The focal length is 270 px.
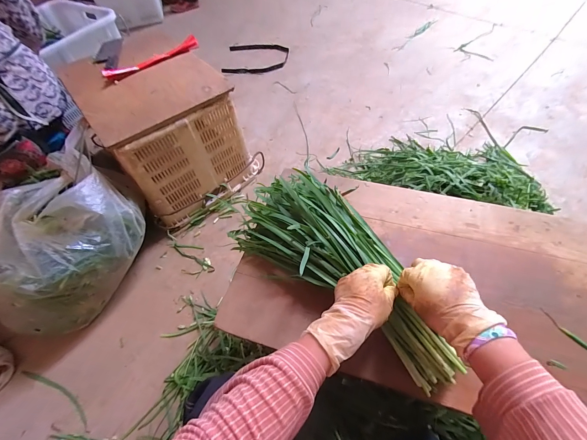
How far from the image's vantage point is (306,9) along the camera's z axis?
210.5 cm

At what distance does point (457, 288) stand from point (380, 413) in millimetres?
351

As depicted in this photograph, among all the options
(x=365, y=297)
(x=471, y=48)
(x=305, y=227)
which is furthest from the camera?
(x=471, y=48)

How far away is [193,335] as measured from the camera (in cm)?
83.5

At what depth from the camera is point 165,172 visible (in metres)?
0.913

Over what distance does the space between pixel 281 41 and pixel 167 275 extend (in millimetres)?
1736

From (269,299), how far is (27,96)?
1.054m

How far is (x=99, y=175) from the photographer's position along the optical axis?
83.0cm

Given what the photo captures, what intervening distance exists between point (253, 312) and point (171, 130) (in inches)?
25.17

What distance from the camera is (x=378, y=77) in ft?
5.240

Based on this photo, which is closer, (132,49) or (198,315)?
(198,315)

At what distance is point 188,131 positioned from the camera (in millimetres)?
885

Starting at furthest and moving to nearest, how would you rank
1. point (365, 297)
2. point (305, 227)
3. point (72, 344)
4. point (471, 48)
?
1. point (471, 48)
2. point (72, 344)
3. point (305, 227)
4. point (365, 297)

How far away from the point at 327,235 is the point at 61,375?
2.950 ft

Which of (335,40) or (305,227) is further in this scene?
(335,40)

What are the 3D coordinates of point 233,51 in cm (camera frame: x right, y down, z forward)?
(-39.5, -112.0, 181.1)

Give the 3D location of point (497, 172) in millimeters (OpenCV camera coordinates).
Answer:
(651, -152, 870)

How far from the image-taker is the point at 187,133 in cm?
88.4

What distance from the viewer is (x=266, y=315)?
514 mm

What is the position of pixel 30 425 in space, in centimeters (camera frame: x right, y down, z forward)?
(-68.9, 53.9, 71.6)

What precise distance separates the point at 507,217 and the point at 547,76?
1440mm

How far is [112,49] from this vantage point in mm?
1126
